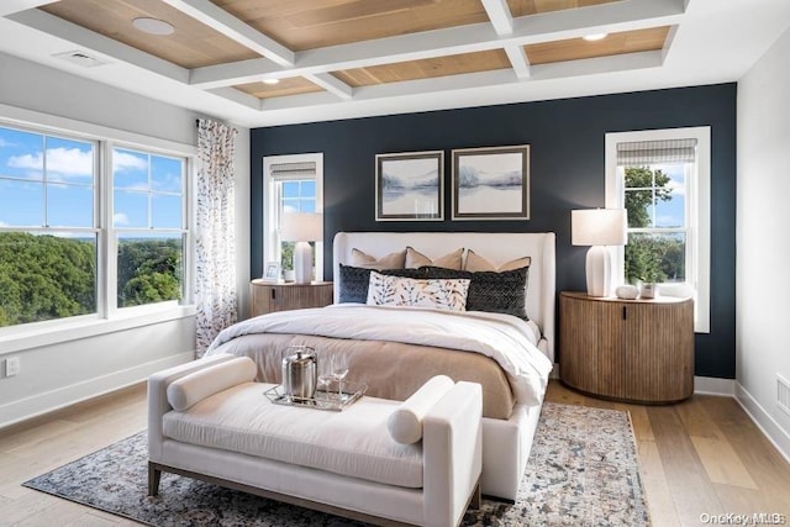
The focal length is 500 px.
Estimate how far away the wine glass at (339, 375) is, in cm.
271.9
